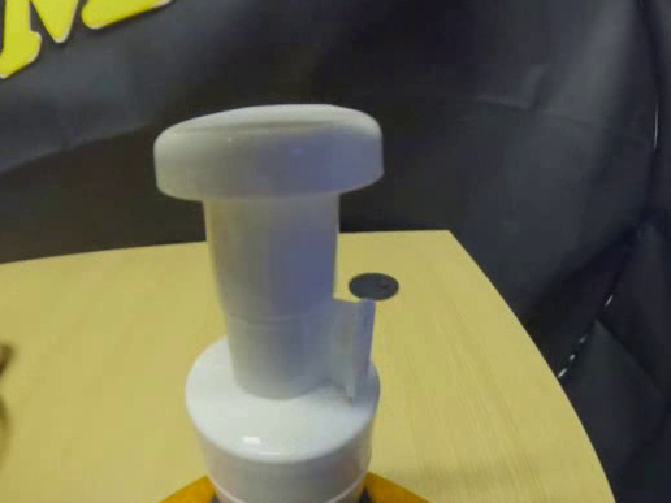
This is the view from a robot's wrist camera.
Would you say point <506, 163> or point <216, 193> is farther from the camera?
Point <506, 163>
Which has the larger distance to the camera, point <24, 55> or point <30, 176>?
Point <30, 176>
Compare the depth of point <277, 50> and point <526, 208>; which is closer to the camera?
Point <277, 50>
camera to point <20, 196> distance pls
57.6 cm
Compute the norm of the vector from point <24, 55> to point <506, 163>.
76.2 cm
